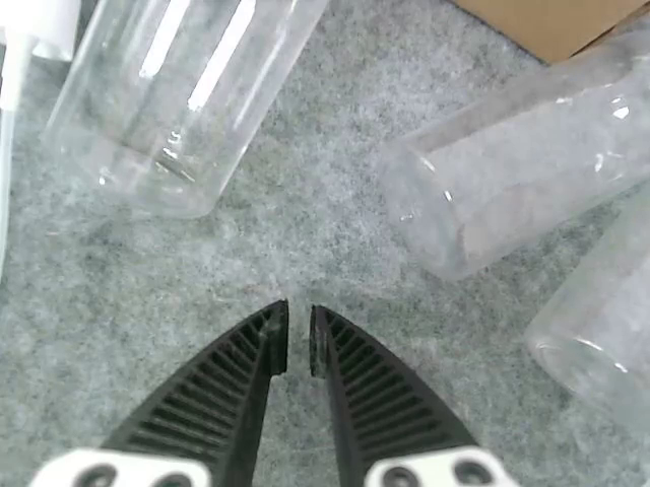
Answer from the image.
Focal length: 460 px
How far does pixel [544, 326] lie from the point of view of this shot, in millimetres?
Around 146 millimetres
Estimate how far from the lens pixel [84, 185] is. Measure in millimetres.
Around 134 millimetres
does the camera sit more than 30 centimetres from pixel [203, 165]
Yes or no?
No
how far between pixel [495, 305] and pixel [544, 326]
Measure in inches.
Around 0.6 inches
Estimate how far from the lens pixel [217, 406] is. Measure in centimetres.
Around 9.3 centimetres
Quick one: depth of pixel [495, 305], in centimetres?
Around 14.8 centimetres
